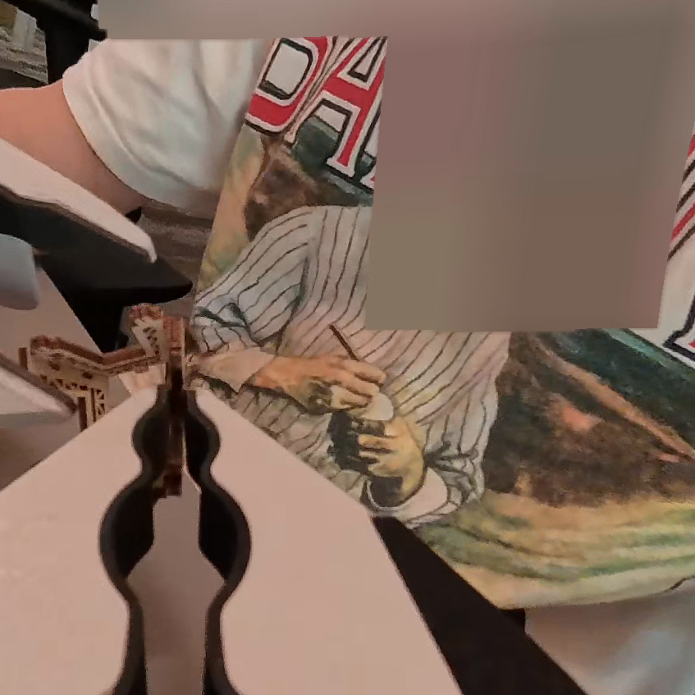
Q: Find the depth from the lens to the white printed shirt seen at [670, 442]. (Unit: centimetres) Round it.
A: 28 cm
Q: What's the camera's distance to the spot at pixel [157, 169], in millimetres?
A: 409 mm
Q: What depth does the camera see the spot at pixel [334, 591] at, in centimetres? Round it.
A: 8 cm
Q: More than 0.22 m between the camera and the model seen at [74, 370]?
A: nope
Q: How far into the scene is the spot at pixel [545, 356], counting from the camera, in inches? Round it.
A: 12 in
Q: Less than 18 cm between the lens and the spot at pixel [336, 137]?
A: nope
